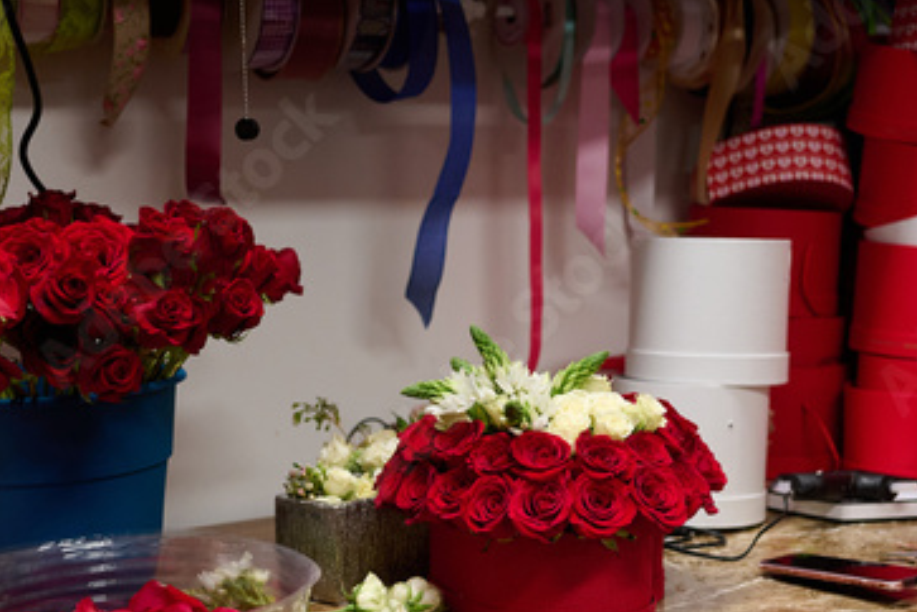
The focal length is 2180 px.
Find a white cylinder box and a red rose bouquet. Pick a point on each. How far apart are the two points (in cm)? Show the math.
White cylinder box: at (726, 441), depth ≈ 218.1 cm
Red rose bouquet: at (546, 453), depth ≈ 179.8 cm
Gap across the image ≈ 18.0 cm
Depth gap = 218.1 − 179.8 = 38.3 cm
Total distance = √(gap across the image² + depth gap²) = √(18.0² + 38.3²) = 42.3 cm
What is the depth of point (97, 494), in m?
1.83
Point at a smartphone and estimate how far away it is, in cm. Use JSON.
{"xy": [847, 572], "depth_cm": 201.5}
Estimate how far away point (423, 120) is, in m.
2.26
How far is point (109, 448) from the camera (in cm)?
182.5
